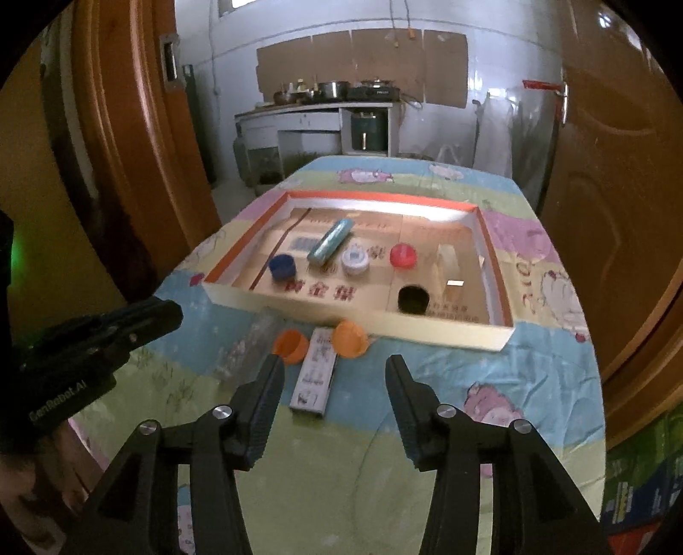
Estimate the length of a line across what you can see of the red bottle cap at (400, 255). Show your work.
Real size ≈ 3.0 cm
Endpoints: (389, 255), (416, 255)
Apparent size = 416 - 389 = 27 px
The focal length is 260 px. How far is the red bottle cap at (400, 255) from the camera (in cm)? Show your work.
Depth = focal length * real size / apparent size = 260 * 3.0 / 27 = 28.9 cm
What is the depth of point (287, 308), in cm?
23.3
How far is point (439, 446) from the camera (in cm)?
6.4
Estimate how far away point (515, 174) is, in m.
1.253
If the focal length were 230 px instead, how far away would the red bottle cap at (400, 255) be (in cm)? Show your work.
Depth = focal length * real size / apparent size = 230 * 3.0 / 27 = 25.6 cm
